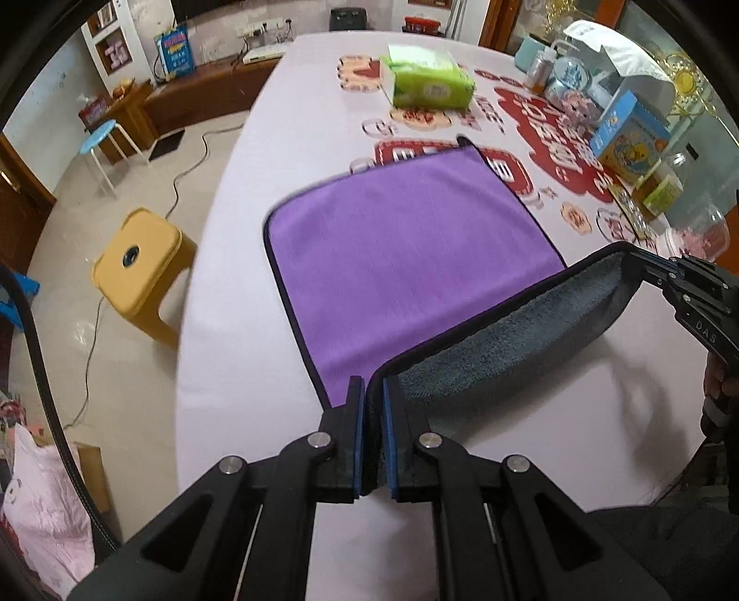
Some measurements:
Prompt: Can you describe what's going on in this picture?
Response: Grippers are holding the edge of a cloth and folding it over on a table in a home, with various household items around.

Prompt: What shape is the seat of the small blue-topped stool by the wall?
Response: Its seat is round.

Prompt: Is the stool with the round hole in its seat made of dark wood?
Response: No, it's yellow plastic.

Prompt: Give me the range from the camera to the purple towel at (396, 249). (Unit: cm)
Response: 25.8

